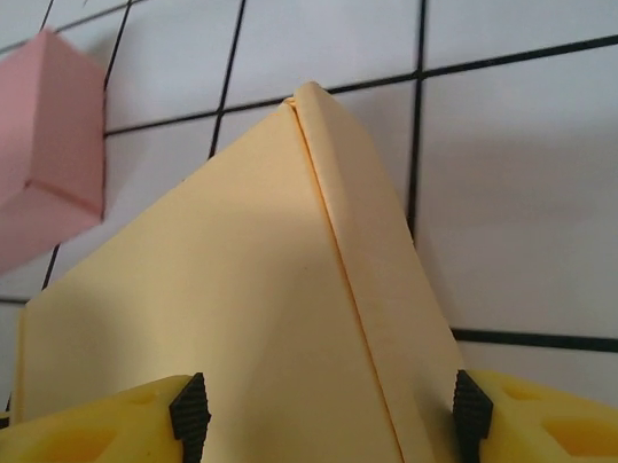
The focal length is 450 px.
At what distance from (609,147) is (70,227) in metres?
0.241

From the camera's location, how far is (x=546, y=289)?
13.3cm

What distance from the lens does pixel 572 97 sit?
147mm

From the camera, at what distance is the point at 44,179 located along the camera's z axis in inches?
8.41

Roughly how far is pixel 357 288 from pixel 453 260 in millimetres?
64

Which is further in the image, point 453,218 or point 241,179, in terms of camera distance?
point 453,218

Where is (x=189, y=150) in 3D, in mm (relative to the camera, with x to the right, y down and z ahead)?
(-59, -40, 227)

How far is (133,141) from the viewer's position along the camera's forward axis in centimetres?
25.1

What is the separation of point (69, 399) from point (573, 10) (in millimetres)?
219

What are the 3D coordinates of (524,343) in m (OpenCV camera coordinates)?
(0.064, 0.033, 0.132)

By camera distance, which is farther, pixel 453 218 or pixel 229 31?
pixel 229 31

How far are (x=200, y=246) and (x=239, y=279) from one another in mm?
19

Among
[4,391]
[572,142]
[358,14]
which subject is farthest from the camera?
[4,391]

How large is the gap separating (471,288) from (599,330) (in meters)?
0.036

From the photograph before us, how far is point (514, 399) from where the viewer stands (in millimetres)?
75

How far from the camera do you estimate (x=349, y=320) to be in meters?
0.096

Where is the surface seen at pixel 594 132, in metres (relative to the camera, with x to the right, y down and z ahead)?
(0.091, -0.031, 0.141)

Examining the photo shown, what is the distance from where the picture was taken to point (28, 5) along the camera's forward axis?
0.377 m

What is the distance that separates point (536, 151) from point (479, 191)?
0.022 meters

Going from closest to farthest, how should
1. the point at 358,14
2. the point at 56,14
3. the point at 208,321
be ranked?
the point at 208,321, the point at 358,14, the point at 56,14

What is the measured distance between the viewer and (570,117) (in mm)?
146

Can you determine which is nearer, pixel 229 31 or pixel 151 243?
pixel 151 243

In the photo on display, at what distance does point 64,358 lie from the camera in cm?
15.9
